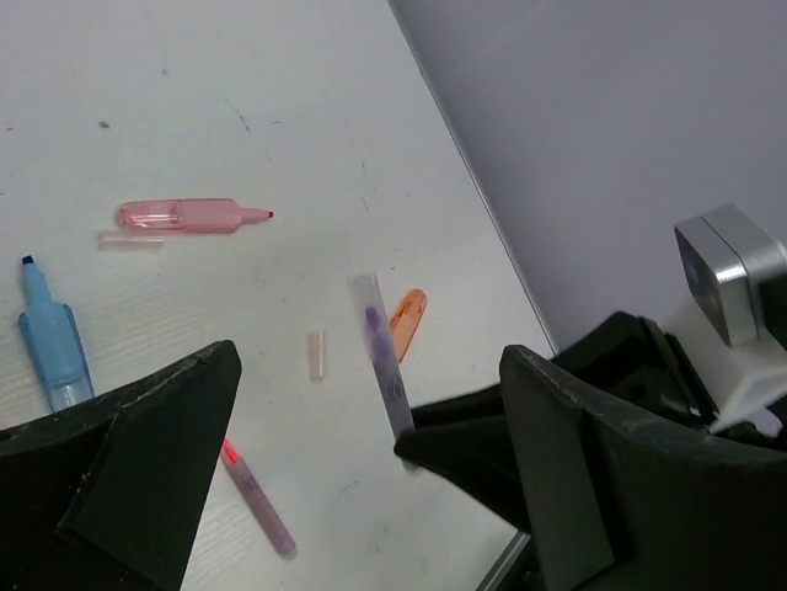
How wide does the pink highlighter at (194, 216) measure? 25 mm
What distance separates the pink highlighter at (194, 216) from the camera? 356 mm
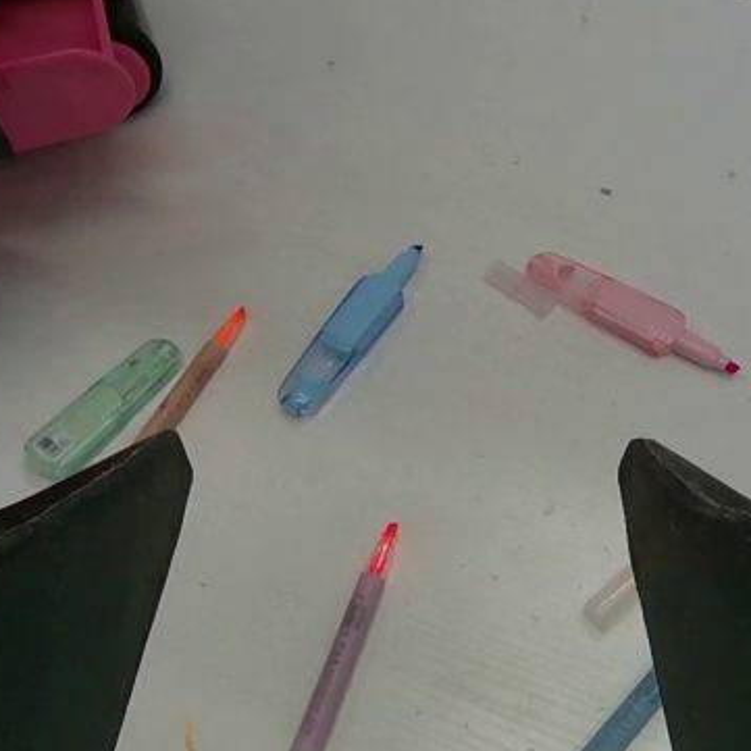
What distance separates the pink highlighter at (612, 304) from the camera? 406 mm
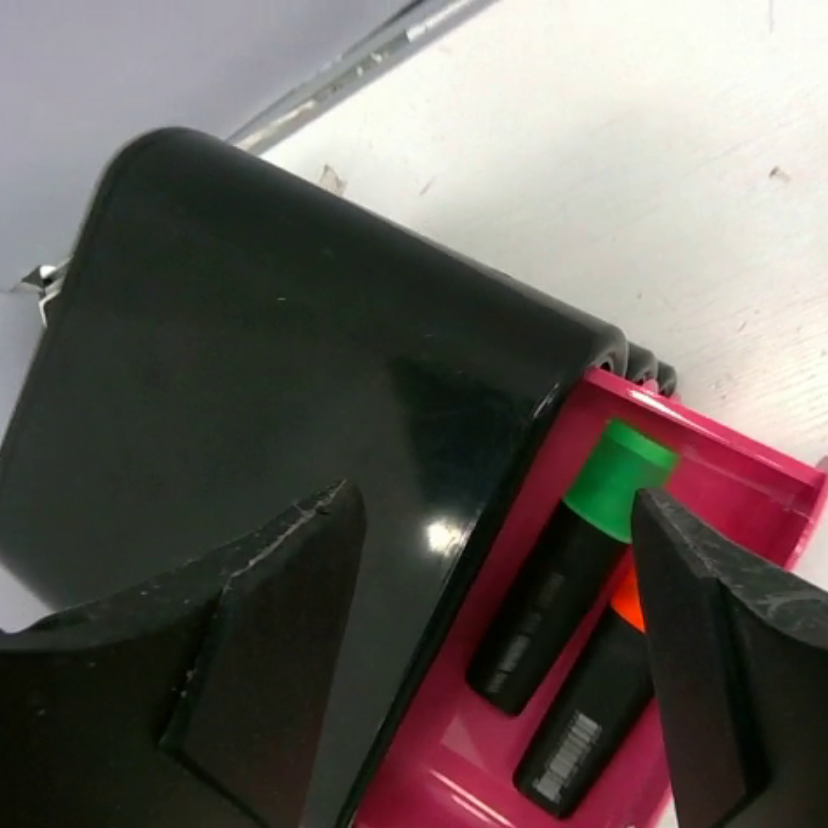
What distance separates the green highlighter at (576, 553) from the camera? 221 mm
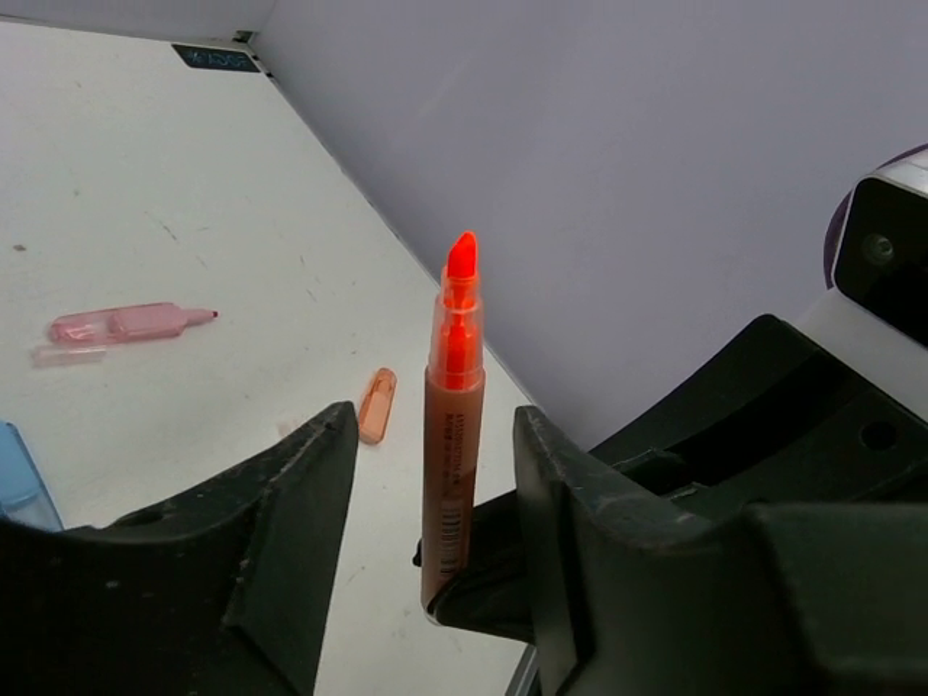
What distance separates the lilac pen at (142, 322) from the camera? 404 mm
